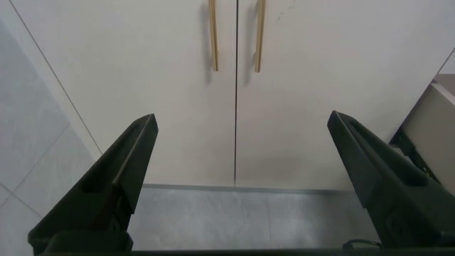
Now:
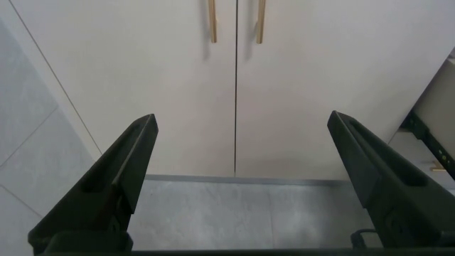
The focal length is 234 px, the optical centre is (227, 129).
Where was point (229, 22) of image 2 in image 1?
[230, 53]
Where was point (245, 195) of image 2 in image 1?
[245, 203]
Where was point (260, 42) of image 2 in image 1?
[258, 70]
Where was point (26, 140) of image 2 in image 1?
[42, 156]
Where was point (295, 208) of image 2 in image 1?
[292, 216]
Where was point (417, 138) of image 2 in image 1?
[404, 154]
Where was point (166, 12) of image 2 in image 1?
[173, 44]
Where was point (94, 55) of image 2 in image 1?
[106, 80]
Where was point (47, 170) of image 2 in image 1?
[60, 183]
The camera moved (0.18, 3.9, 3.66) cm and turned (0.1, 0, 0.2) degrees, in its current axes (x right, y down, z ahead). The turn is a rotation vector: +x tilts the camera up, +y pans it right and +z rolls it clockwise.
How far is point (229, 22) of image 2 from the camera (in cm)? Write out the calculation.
Match in image 1: (230, 53)
Lens distortion: small
Corrected for the turn = (230, 53) rotated by (-0.1, 0, -0.2) degrees = (230, 53)
Disparity in y = 53 − 22 = 31 px
Pixels from centre = 53 − 129 = -76 px
Depth = (focal length × move down − pixels from centre × move ahead) ÷ disparity = (234 × 3.9 − (-76) × 3.66) ÷ 31 = (912.6 − (-278.16)) ÷ 31 = 1190.76 ÷ 31 = 38.4 cm
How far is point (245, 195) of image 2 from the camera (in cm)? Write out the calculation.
Match in image 1: (245, 203)
Lens distortion: small
Corrected for the turn = (245, 203) rotated by (-0.1, 0, -0.2) degrees = (245, 203)
Disparity in y = 203 − 195 = 8 px, too small to triangulate
Depth by eye ≈ 74.2 cm
